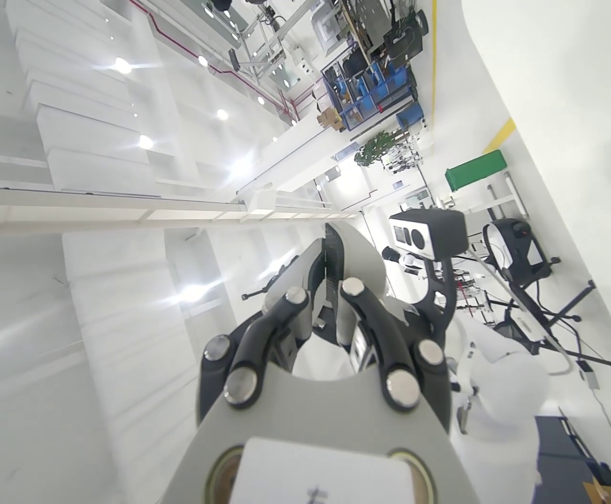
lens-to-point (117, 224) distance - 4.38 m
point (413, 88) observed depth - 4.26 m
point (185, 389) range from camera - 4.44 m
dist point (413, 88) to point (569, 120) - 5.23 m
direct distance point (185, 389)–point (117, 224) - 3.70 m
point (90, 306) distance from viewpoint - 3.92 m
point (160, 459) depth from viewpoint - 3.96 m
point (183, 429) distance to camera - 4.25 m
